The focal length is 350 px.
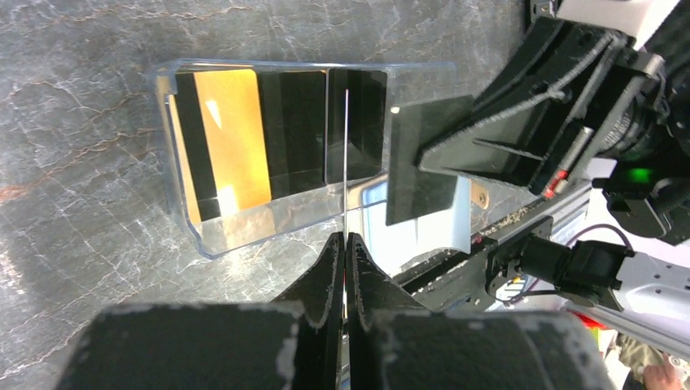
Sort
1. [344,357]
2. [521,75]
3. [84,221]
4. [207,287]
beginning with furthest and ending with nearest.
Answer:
[207,287] > [521,75] > [84,221] > [344,357]

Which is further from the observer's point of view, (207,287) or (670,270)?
(670,270)

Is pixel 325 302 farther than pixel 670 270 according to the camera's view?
No

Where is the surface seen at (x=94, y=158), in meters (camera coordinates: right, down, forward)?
(-0.136, -0.020, 0.186)

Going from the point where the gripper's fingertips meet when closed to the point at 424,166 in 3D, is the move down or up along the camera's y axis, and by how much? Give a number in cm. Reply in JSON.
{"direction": "up", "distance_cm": 3.7}

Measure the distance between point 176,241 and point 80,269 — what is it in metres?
0.051

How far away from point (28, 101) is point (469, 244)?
349 mm

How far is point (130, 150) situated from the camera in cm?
19.5

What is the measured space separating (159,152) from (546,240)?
21.34 inches

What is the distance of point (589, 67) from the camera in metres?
0.196

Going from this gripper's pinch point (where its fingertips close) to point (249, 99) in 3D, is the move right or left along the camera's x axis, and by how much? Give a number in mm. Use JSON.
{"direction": "left", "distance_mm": 61}

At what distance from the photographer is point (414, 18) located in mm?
306

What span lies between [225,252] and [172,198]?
5.4 cm

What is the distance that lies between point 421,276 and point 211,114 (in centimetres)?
31.4

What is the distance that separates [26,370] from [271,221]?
158 mm

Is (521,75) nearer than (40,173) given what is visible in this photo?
No

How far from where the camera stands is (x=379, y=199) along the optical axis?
1.090 feet

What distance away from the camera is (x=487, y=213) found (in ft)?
1.570

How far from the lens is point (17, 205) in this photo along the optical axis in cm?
17.1

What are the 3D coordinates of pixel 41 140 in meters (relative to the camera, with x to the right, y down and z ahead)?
(-0.151, -0.028, 0.171)

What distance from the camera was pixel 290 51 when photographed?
0.242 meters

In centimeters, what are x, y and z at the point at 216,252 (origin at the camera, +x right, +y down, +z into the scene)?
(-9.3, 3.9, 24.3)

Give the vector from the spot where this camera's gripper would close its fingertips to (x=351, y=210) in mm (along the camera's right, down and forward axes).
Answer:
(3, -6, 164)

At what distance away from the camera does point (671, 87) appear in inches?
9.12

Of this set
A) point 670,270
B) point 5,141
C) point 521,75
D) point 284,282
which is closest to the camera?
point 5,141

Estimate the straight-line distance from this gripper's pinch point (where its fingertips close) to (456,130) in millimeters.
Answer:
105

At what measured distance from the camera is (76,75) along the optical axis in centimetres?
17.3
